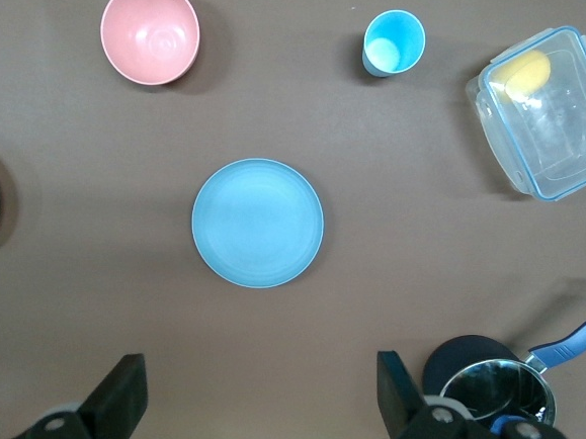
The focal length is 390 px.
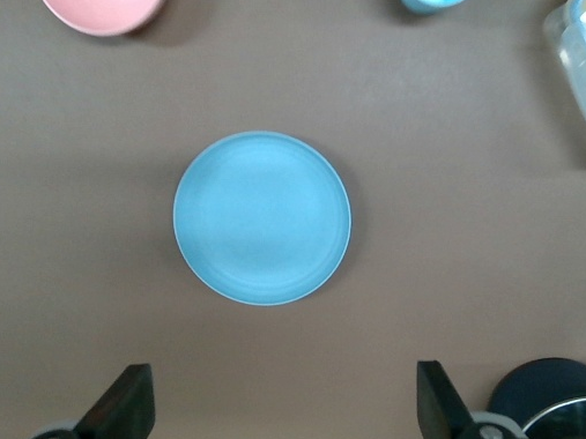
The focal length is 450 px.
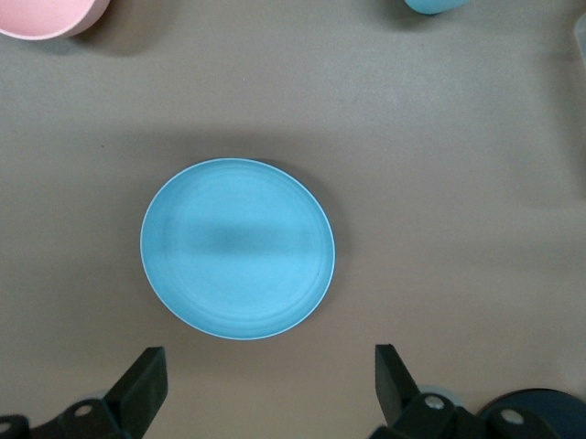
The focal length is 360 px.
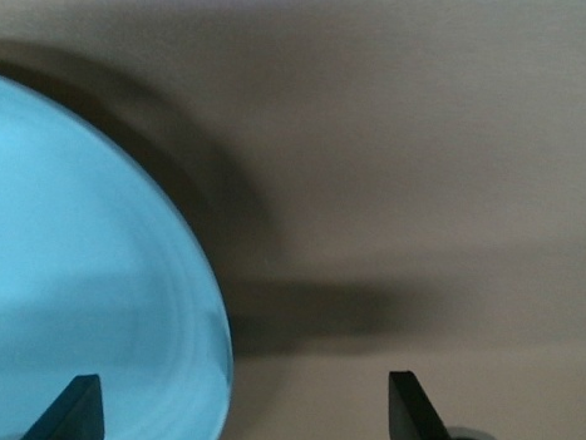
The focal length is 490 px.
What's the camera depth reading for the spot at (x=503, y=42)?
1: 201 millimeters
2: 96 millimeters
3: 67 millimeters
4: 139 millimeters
4
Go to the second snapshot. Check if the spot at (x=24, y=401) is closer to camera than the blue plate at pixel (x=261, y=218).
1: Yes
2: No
2
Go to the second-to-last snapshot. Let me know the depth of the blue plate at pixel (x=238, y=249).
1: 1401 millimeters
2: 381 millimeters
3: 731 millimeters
2
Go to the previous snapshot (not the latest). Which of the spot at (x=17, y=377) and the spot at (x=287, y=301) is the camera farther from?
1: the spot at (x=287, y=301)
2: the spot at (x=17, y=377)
2
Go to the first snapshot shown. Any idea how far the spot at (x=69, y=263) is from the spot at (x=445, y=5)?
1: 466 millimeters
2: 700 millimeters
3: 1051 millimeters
2
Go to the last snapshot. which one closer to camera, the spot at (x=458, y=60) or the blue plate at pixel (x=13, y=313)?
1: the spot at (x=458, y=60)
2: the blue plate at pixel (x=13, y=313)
1
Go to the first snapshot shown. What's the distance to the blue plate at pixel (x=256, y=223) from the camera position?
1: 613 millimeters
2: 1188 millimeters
1
